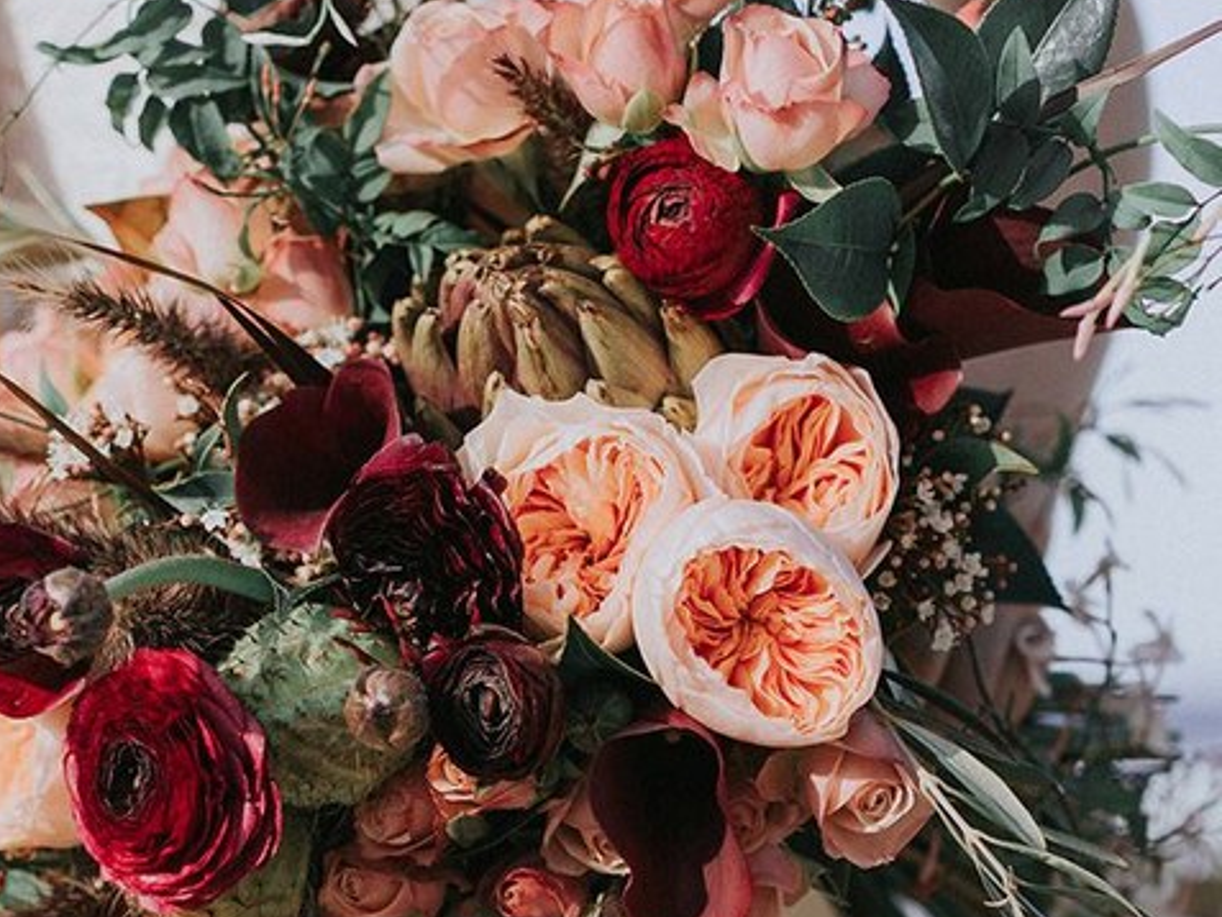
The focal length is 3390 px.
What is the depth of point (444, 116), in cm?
99.4
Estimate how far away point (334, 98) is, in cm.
106.4
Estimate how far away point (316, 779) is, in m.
0.92
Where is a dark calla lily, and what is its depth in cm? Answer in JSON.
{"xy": [675, 838], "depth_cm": 92.2}
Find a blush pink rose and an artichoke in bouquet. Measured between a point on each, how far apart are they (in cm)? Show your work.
Blush pink rose: pixel (582, 500), depth ~ 92.1 cm
Artichoke in bouquet: pixel (546, 329), depth ~ 96.1 cm
Gap in the image plane ~ 5.4 cm
Depth gap = 96.1 - 92.1 = 4.0 cm
Distance = sqrt(gap in the image plane**2 + depth gap**2) = sqrt(5.4**2 + 4.0**2) = 6.7 cm
